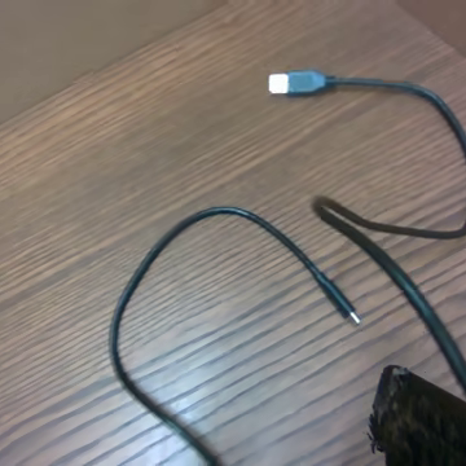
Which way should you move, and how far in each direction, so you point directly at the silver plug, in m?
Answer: right: 0.09, up: 0.04
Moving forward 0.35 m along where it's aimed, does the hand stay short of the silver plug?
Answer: nope
